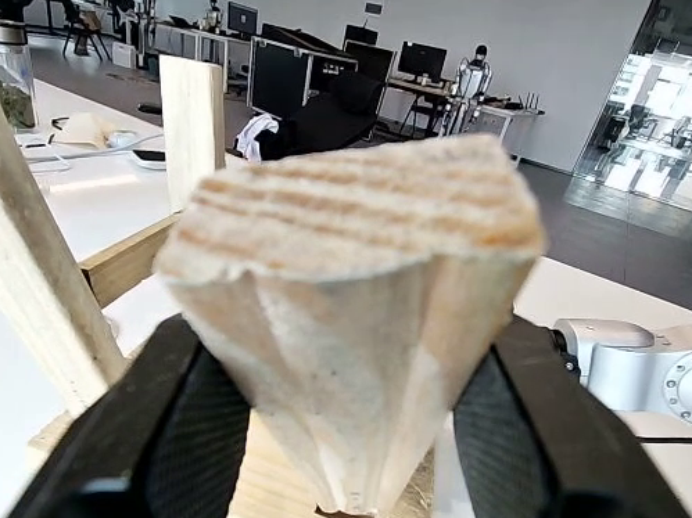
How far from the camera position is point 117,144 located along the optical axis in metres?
0.809

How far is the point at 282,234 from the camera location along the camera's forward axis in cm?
6.1

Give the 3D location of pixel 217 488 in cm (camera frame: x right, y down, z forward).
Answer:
(-2.1, 3.7, 6.7)

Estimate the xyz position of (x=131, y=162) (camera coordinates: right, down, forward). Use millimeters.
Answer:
(-384, -171, 757)

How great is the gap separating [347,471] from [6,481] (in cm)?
25.5

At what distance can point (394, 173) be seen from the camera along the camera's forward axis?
0.066 m

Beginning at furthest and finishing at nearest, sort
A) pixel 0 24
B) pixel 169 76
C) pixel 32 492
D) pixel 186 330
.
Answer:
pixel 0 24 → pixel 169 76 → pixel 186 330 → pixel 32 492

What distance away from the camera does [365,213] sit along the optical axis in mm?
62

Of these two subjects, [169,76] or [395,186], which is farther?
[169,76]

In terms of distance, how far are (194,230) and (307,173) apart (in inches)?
0.77

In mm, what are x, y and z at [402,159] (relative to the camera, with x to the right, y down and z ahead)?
(9, -16, 67)

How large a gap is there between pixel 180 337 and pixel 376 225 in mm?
37

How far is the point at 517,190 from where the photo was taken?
0.060 meters

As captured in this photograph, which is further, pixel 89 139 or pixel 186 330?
pixel 89 139

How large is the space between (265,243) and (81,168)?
774 millimetres

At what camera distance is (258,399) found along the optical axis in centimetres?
7.7

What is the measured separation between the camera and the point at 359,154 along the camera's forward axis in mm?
69

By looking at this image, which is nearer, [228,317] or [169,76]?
[228,317]

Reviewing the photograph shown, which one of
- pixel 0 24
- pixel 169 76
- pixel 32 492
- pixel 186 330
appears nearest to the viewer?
pixel 32 492

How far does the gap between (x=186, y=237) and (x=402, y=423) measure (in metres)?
0.053

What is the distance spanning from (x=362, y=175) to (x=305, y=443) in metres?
0.060

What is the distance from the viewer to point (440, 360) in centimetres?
6.6

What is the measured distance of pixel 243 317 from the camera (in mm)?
61
